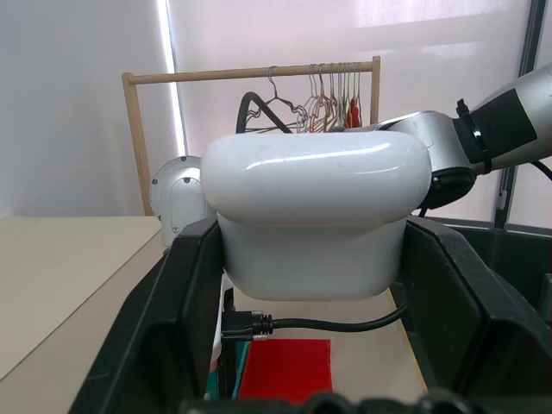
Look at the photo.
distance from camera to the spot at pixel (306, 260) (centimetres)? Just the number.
9.1

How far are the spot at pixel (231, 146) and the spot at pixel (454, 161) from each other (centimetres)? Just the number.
23.5

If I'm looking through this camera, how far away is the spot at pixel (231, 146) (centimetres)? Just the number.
8.0

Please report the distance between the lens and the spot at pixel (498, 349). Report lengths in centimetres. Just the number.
6.3

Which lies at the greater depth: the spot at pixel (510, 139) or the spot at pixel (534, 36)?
spot at pixel (534, 36)

